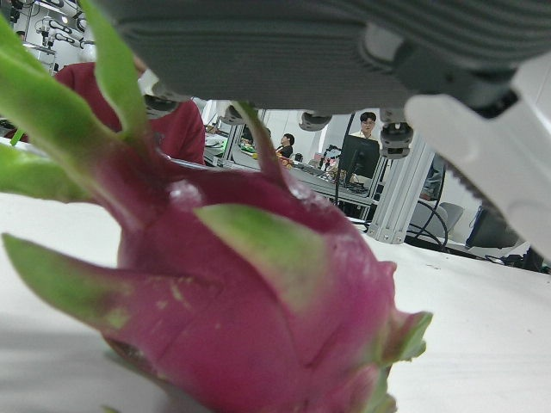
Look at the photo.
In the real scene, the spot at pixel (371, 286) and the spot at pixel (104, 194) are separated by 89 mm, point to point.
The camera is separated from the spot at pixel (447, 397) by 246 mm.
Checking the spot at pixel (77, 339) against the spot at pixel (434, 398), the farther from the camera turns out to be the spot at pixel (434, 398).
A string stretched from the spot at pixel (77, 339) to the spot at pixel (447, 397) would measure 216 mm.
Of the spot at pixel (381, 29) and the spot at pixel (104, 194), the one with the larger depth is the spot at pixel (104, 194).
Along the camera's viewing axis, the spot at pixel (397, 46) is 77 mm out.
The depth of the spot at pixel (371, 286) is 134 mm.
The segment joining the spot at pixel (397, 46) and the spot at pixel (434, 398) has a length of 232 mm.
